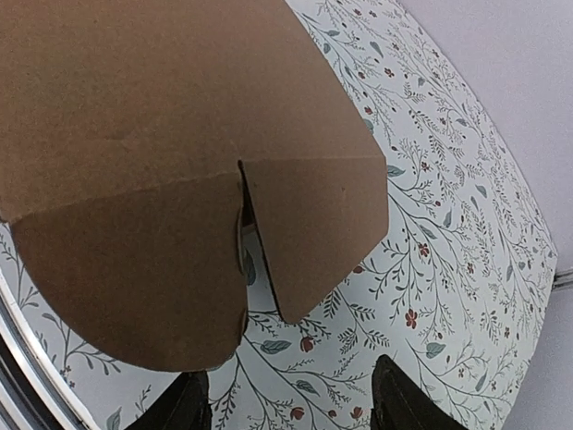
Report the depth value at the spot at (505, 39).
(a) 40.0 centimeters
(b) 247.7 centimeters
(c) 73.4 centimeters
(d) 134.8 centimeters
(a)

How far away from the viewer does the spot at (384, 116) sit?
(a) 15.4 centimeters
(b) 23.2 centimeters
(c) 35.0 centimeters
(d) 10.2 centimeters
(c)

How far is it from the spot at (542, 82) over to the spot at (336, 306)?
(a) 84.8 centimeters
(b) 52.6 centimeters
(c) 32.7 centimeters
(b)

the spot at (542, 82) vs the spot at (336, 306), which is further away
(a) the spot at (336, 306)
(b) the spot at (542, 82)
(b)

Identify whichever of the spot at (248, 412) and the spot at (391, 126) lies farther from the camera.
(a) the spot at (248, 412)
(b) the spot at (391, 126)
(b)

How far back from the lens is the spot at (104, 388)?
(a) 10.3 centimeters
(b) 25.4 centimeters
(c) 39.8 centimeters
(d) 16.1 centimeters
(d)

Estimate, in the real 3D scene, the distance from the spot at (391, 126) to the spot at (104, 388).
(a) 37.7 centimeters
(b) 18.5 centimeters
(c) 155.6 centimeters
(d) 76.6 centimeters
(a)

